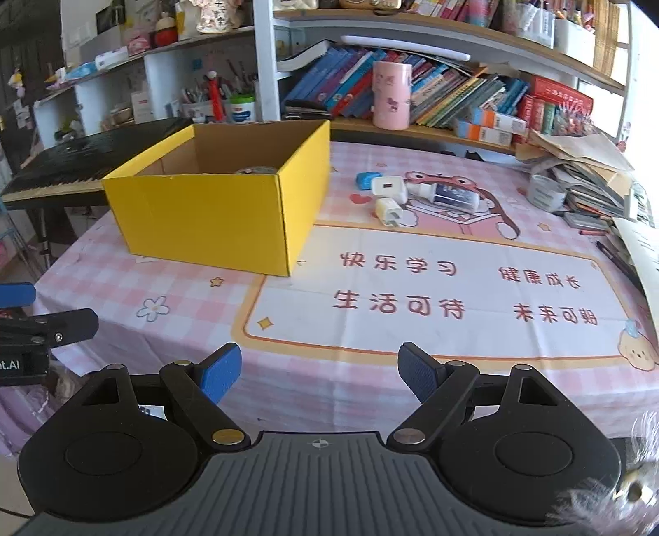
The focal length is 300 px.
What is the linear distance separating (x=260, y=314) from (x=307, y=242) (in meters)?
0.12

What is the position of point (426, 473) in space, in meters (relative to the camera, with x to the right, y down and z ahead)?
(0.020, 0.036, 0.045)

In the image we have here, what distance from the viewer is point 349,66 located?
2.048 ft

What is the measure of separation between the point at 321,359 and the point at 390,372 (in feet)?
0.19

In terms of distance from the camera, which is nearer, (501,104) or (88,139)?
(501,104)

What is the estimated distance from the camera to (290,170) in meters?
0.27

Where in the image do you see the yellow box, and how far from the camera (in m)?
[214, 215], 0.287 m

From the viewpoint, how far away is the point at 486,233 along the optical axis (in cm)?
38.7

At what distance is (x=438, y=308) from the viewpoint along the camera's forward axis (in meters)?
0.29

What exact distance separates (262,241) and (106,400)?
0.24 metres

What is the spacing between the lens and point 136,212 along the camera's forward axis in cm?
31.1

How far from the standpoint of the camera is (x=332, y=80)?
25.85 inches

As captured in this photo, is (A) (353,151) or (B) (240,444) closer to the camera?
(B) (240,444)

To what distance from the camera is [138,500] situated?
3.5cm

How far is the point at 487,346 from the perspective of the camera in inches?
9.85

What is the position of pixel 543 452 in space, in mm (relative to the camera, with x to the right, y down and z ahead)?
(45, 36, 41)

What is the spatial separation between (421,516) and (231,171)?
0.52 metres
